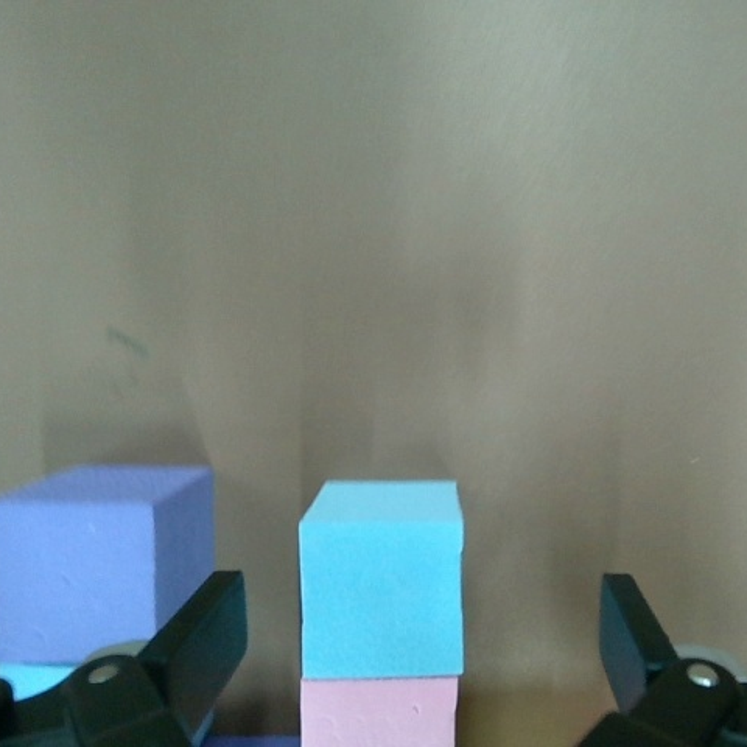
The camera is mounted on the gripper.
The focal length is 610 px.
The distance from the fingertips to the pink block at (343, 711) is 87 mm.
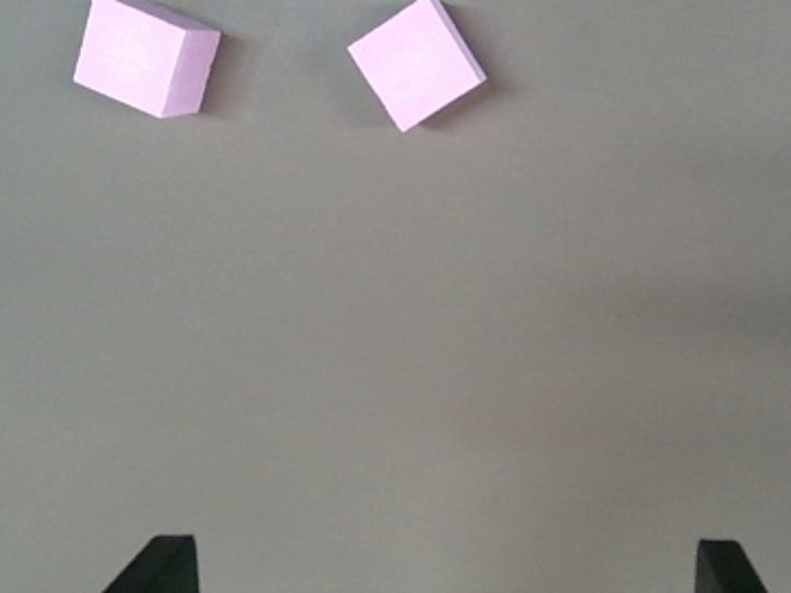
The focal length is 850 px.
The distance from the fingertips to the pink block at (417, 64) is 416 mm.
